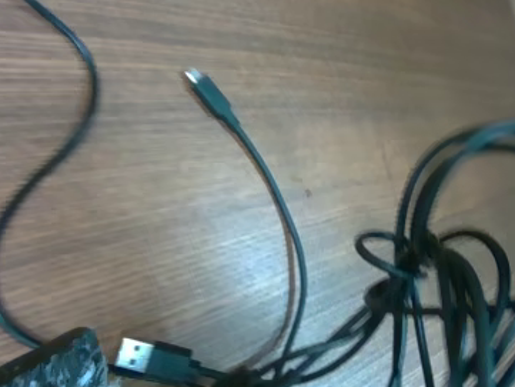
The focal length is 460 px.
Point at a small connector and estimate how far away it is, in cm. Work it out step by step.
Pixel: (206, 90)
Opposite edges: (190, 69), (234, 127)
Span in pixels = √((234 − 190)² + (127 − 69)²) = 73 px
Real span ≈ 4.0 cm
Distance = focal length × real span ÷ span in pixels = 460 × 4.0 ÷ 73 = 25.2 cm
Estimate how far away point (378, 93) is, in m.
0.392
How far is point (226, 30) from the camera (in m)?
0.288
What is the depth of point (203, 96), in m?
0.260
